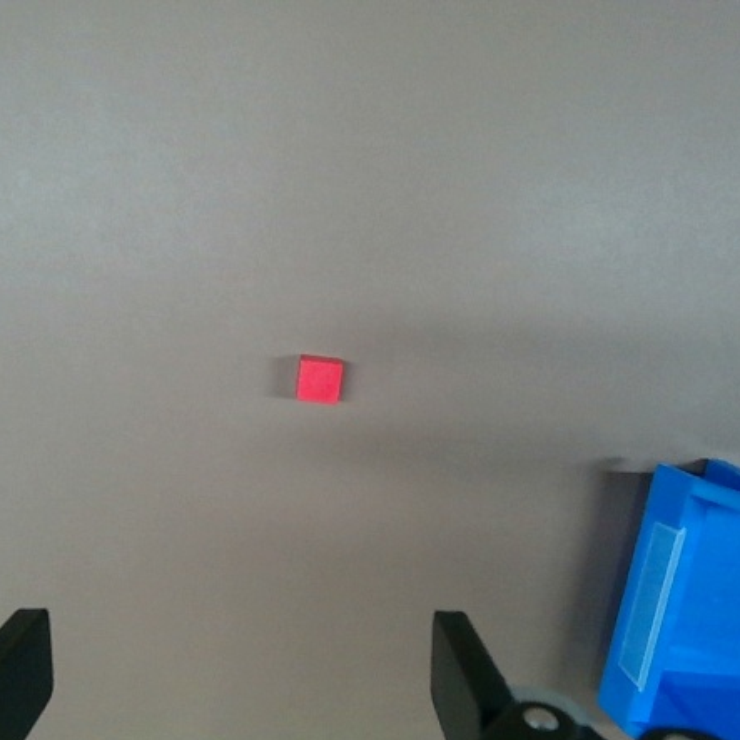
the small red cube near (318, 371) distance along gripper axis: 39.1 centimetres
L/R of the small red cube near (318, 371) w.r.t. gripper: right
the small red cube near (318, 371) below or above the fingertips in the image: above
